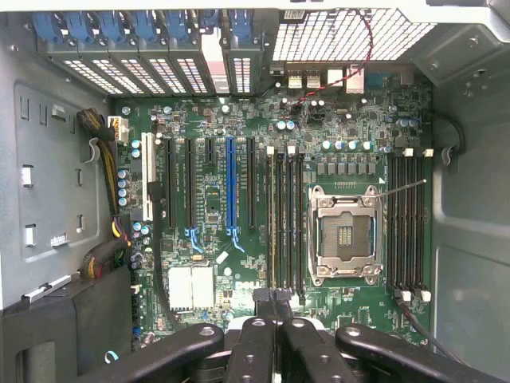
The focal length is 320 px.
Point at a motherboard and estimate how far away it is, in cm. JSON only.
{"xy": [273, 179], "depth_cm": 31.7}
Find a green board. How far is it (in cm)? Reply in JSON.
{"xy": [344, 301], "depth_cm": 32.5}
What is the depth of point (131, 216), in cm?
31.4
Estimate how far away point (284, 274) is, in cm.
32.0
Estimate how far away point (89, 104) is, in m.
0.276
